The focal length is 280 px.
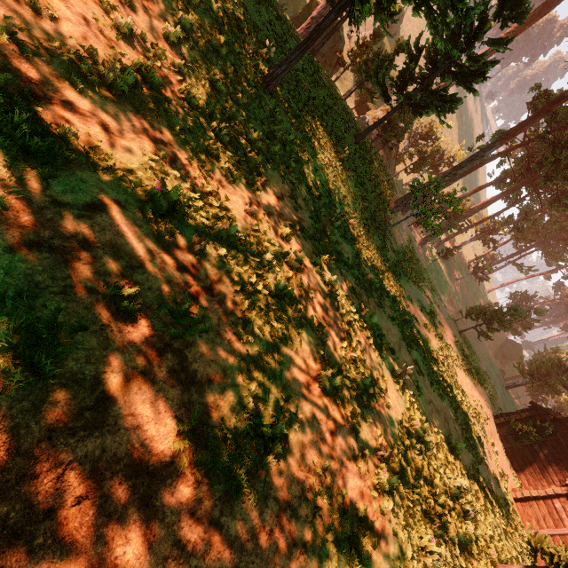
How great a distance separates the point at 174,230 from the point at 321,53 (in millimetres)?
34163

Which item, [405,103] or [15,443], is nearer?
[15,443]

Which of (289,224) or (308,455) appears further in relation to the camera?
(289,224)

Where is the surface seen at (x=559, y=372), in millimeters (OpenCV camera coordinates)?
(32596, 10446, 33594)

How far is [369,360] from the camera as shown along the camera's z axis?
9578 millimetres

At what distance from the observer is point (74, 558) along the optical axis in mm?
2641

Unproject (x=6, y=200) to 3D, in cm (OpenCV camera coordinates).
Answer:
(-356, -108, 364)

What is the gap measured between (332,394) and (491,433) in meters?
18.6

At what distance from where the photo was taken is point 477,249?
69.9 meters

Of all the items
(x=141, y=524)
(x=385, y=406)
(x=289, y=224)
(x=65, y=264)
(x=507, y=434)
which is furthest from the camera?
(x=507, y=434)

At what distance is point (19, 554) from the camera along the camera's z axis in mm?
2422

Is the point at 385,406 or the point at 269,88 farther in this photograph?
the point at 269,88

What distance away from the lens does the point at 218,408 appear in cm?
450

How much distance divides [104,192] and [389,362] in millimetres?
10433

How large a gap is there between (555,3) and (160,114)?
4438cm

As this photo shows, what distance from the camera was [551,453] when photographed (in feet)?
67.5

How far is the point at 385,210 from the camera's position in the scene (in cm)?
2352

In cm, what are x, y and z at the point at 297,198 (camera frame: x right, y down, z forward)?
(58, -362, 1201)

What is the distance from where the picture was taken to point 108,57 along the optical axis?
636 centimetres

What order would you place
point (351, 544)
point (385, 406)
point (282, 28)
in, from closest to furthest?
point (351, 544), point (385, 406), point (282, 28)

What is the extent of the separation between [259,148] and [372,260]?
370 inches

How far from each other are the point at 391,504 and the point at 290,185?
426 inches

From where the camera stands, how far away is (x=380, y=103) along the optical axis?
151 ft
